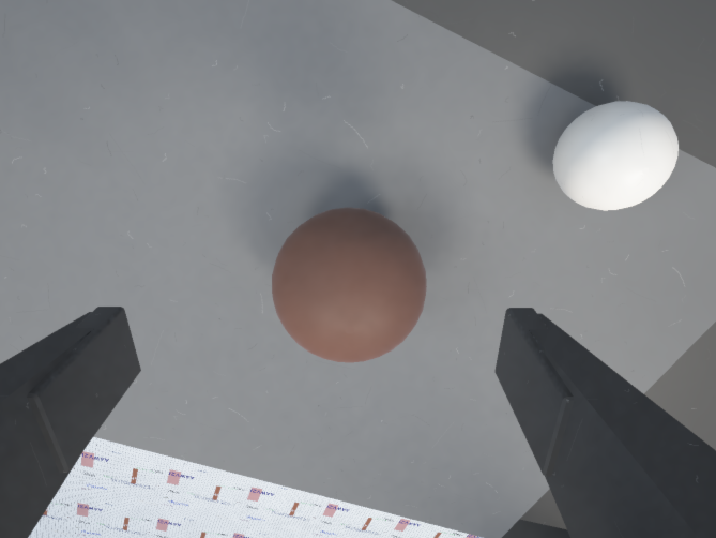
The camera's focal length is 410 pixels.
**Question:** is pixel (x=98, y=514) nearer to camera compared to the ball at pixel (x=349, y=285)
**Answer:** No.

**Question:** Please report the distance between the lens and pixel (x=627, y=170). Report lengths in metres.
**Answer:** 0.150 metres.

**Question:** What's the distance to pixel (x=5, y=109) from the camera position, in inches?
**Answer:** 6.8 inches.

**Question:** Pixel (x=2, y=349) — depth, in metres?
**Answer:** 0.232 metres.

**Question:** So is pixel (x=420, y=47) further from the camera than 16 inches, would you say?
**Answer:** No.

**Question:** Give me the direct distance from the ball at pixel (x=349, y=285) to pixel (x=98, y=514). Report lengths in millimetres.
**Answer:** 1833 millimetres.

